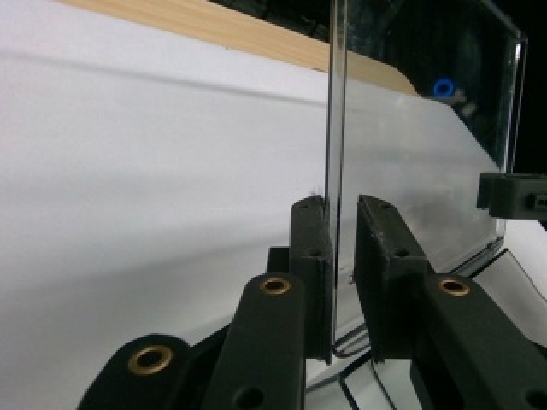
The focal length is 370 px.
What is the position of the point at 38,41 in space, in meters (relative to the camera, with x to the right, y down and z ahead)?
(-0.103, -0.072, 0.172)

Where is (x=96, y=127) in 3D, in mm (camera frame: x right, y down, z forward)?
(-74, -33, 162)

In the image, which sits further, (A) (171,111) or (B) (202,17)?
(B) (202,17)

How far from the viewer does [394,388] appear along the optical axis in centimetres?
16.4

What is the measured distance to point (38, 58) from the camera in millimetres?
167

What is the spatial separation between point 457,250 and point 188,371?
0.628 ft

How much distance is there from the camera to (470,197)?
0.218 m

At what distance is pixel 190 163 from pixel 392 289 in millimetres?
128

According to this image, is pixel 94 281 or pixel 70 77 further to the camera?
pixel 70 77

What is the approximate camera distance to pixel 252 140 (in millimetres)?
216

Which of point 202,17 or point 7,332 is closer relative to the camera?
point 7,332

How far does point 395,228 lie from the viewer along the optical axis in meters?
0.089

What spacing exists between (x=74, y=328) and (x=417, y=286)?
0.100 meters

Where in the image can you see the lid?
(424, 163)

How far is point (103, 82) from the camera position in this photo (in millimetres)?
179

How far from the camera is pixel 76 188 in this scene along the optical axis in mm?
141

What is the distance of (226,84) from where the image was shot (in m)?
0.234

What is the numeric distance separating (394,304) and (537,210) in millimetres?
168
